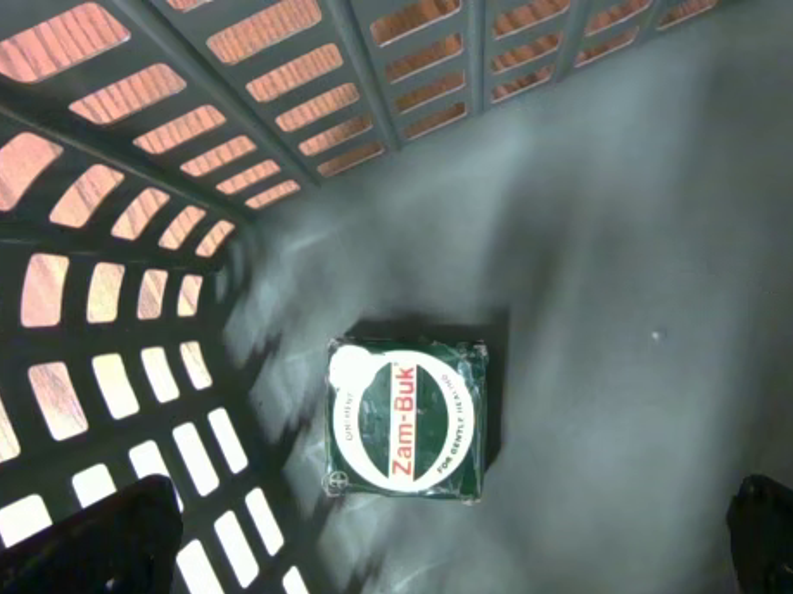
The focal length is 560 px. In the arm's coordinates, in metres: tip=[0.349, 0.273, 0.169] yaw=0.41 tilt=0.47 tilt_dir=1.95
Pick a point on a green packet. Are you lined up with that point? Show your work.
Green packet: at (405, 385)
Where the gripper would land: (441, 400)
Gap right in the picture ≈ -0.014 m
Gap up in the picture ≈ 0.005 m
Picture right, in the arm's axes = (cos(yaw), sin(yaw)) = (cos(0.41), sin(0.41)) = (0.917, 0.399)
Picture up, in the arm's axes = (-sin(yaw), cos(yaw)) = (-0.399, 0.917)
Move = gap right * picture right + gap up * picture up = -0.014 * (0.917, 0.399) + 0.005 * (-0.399, 0.917) = (-0.015, -0.001) m
New position = tip + move = (0.349, 0.273) + (-0.015, -0.001) = (0.334, 0.272) m
Distance to move = sqrt((-0.015)^2 + (-0.001)^2) = 0.015 m
Lined up (within 0.02 m)? 0.015 < 0.02, so yes
